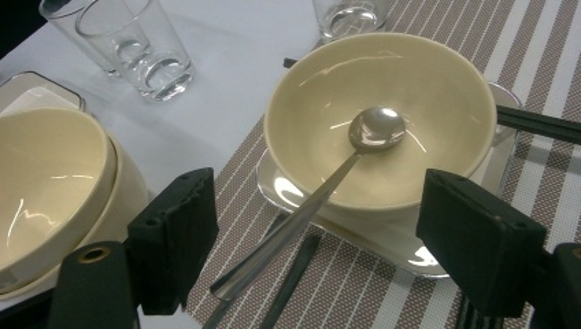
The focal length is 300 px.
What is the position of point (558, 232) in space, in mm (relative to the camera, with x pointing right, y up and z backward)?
(159, -40, -175)

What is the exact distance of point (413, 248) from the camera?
186 millimetres

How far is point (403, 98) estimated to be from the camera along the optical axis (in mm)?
209

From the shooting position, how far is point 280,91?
187mm

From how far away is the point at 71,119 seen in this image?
0.671ft

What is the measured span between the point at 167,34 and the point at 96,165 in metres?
0.128

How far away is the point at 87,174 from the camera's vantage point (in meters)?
0.227

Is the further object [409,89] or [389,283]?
[409,89]

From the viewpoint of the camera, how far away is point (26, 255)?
0.144 m

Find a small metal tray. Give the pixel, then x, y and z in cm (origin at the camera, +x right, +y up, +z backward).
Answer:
(384, 240), at (6.0, -4.9, -19.1)

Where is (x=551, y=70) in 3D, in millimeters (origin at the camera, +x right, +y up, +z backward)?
(201, 72, -228)

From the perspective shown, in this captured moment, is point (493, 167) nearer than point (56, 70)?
Yes

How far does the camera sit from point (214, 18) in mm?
362

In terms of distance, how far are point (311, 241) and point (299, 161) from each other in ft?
0.187

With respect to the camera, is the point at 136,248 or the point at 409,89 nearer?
the point at 136,248

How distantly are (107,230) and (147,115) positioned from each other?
15.8 cm

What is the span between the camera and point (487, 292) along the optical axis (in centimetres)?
6.7

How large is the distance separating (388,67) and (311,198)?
117 mm
